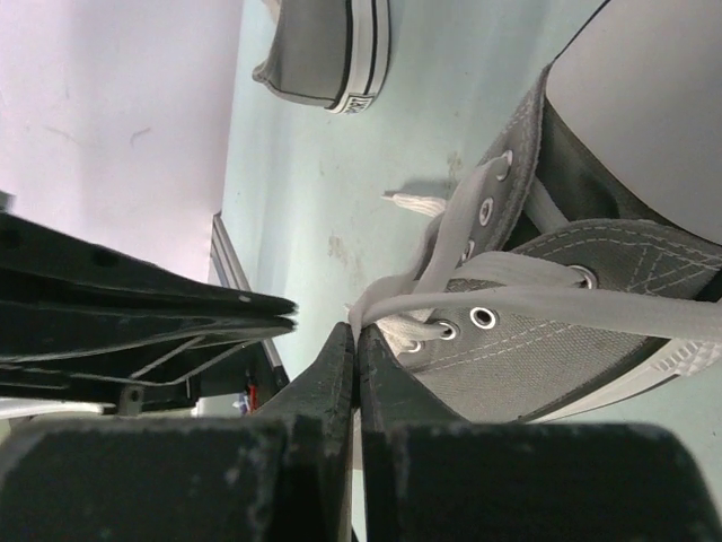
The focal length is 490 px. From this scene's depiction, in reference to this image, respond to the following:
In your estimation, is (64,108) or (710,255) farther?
(64,108)

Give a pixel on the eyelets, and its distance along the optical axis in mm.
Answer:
(485, 318), 152 mm

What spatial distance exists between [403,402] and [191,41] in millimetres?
680

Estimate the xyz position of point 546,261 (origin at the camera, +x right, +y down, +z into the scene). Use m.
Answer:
(0.052, -0.003, 0.137)

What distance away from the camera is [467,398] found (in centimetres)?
17.1

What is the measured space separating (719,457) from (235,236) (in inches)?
23.50

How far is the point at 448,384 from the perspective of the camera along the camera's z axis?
17.0 cm

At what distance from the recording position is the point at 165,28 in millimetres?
615

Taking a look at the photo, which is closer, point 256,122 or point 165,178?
point 256,122

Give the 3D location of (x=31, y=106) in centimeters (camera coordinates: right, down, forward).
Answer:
(-41.7, -20.7, 60.5)

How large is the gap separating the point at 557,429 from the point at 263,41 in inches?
22.58

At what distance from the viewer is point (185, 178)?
2.407 ft

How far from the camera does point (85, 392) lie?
217 mm

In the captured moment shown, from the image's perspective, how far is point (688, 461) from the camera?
1.28 inches

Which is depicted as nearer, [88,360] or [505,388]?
[505,388]

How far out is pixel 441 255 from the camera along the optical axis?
16.6cm

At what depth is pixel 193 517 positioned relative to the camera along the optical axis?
1.18 inches

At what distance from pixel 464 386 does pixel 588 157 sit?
0.084 m

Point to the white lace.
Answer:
[379,299]
